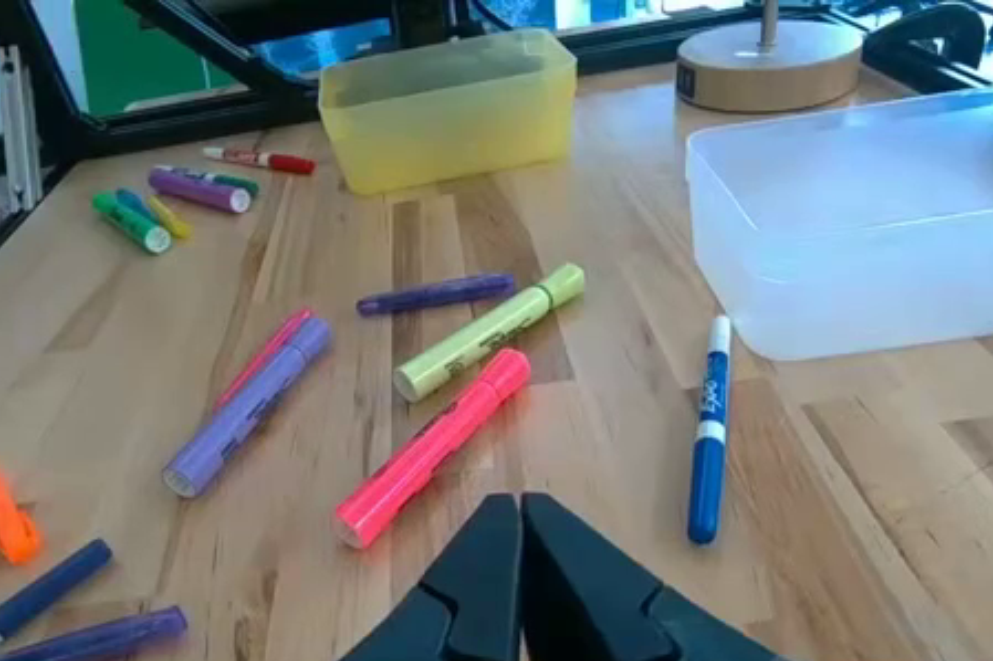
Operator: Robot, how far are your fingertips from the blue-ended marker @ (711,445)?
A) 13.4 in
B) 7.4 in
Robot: B
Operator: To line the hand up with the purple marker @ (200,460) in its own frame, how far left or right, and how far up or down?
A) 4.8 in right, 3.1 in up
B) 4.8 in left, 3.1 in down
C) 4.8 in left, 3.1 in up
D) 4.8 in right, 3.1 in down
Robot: B
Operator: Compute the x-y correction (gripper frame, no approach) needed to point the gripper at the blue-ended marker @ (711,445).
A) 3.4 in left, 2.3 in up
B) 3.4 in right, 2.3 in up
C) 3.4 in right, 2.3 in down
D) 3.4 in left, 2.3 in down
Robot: C
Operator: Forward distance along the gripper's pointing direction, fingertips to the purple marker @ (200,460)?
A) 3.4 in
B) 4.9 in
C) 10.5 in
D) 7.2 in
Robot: D
